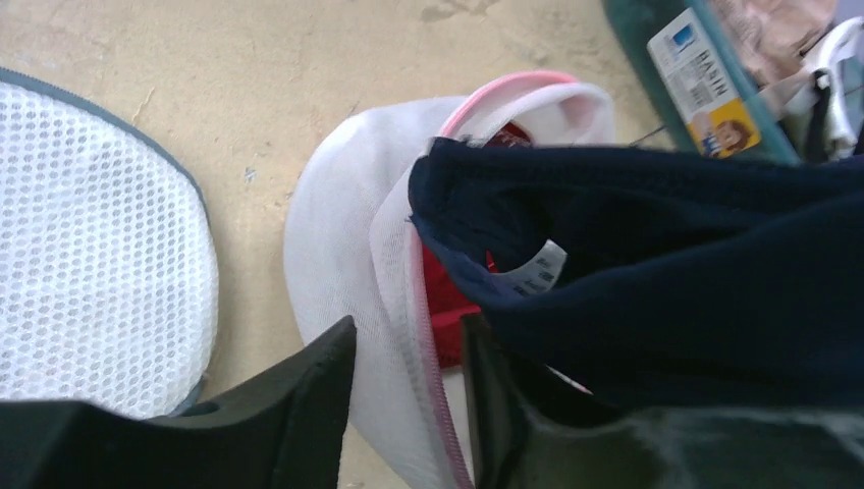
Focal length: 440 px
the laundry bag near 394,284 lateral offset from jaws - 0.006 m to the left
